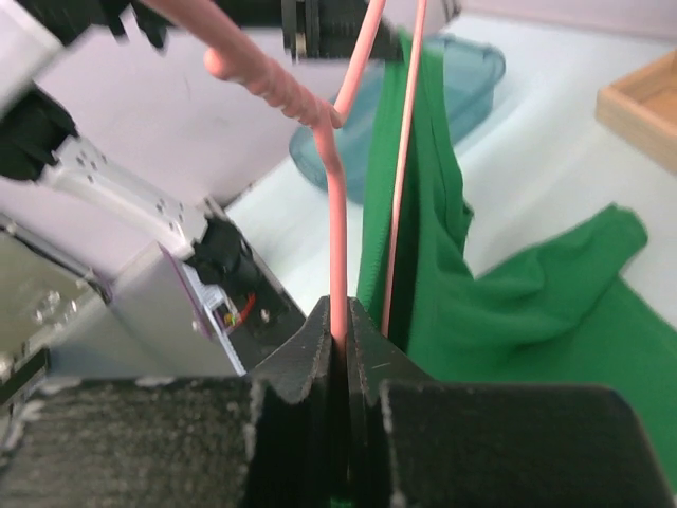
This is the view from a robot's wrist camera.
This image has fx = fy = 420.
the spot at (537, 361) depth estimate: 44.2 centimetres
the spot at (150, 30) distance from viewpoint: 29.9 centimetres
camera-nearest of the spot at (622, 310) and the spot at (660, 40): the spot at (622, 310)
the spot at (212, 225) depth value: 59.8 centimetres
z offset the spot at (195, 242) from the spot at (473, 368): 13.6 centimetres
